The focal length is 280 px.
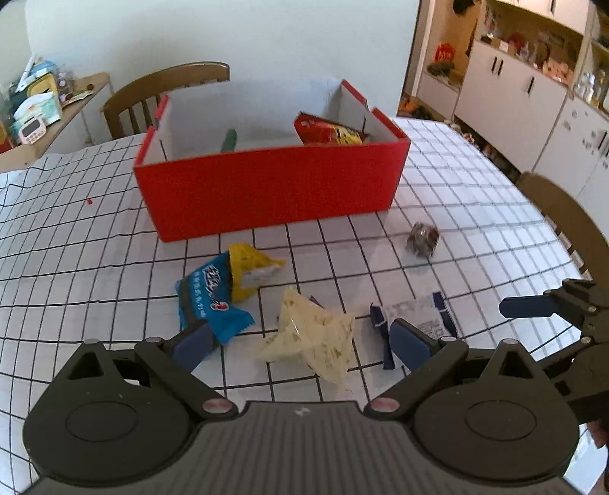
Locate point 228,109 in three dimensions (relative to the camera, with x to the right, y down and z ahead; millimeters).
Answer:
(-113, -222, 387)

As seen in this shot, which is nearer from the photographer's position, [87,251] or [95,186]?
[87,251]

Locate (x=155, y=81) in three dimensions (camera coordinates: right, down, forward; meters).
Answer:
(-0.469, -0.551, 0.696)

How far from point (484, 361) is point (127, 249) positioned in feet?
1.13

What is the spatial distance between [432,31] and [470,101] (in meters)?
0.96

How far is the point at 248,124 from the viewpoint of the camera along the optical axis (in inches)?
16.35

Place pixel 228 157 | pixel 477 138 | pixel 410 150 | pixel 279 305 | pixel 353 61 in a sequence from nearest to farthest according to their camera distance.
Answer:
pixel 228 157, pixel 279 305, pixel 410 150, pixel 353 61, pixel 477 138

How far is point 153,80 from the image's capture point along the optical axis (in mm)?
691

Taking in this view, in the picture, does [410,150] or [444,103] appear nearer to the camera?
[410,150]

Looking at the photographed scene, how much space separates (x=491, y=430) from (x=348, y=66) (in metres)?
1.29

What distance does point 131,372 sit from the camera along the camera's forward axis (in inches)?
3.04

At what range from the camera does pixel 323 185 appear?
28.7 cm

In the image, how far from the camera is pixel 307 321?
209mm

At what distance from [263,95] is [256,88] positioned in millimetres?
16

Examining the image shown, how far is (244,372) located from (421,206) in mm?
306

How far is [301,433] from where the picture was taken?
0.166ft

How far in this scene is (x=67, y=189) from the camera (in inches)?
14.11

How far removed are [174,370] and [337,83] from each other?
45.2 centimetres

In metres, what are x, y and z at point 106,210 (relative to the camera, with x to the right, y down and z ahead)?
(-0.276, -0.062, 0.330)

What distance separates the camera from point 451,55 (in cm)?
216.5

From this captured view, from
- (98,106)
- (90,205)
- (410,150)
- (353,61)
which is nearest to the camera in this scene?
(90,205)

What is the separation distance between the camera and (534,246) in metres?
0.34

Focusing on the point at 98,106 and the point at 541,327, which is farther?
the point at 98,106
